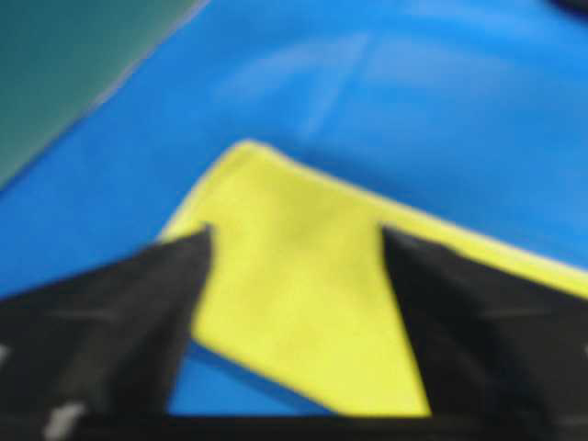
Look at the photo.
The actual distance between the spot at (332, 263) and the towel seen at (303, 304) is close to 1.4 inches.
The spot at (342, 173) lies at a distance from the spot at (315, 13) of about 7.9 inches.
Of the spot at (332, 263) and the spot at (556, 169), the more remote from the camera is the spot at (556, 169).
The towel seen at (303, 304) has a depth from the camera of 13.3 inches.
